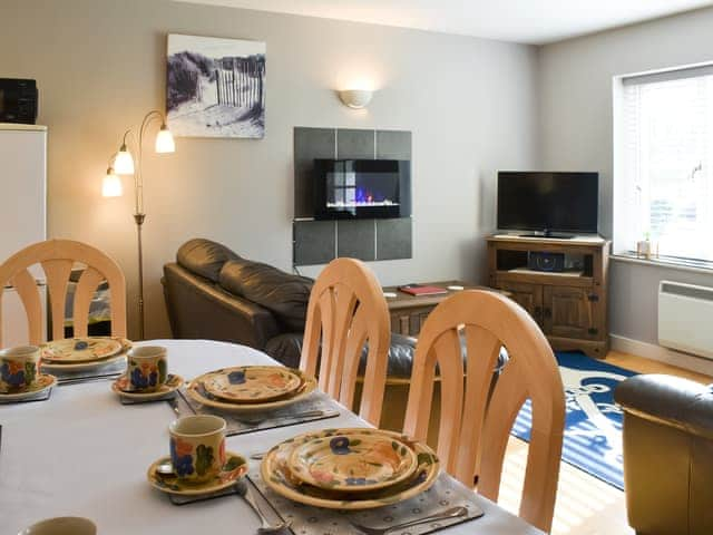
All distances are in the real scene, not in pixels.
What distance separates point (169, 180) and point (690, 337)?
3.60 m

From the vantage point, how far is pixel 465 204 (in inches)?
225

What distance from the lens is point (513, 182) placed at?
18.2 ft

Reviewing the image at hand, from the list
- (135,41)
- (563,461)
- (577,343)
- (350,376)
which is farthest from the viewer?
(577,343)

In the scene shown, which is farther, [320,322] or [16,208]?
[16,208]

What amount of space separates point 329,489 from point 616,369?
4281 mm

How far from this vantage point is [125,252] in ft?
14.5

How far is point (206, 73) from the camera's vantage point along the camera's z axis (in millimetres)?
4516

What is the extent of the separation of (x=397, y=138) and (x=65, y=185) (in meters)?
2.39

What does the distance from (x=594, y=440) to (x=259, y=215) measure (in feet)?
8.51

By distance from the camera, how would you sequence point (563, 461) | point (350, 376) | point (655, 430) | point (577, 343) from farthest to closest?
point (577, 343), point (563, 461), point (655, 430), point (350, 376)

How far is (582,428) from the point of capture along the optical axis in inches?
143

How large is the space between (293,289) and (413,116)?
309 centimetres

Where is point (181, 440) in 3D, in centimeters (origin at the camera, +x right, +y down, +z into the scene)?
(-26, 26, 104)

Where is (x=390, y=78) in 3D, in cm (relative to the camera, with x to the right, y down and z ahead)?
(26, -142, 526)

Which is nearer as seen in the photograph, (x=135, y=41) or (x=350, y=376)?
(x=350, y=376)

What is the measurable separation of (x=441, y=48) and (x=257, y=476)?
4.90 metres

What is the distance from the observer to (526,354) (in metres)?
1.10

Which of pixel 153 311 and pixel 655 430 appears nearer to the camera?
pixel 655 430

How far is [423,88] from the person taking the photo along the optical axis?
17.8ft

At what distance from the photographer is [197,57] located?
448cm

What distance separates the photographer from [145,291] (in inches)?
178

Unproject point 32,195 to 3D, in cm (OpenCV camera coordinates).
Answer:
(-160, -36, 346)
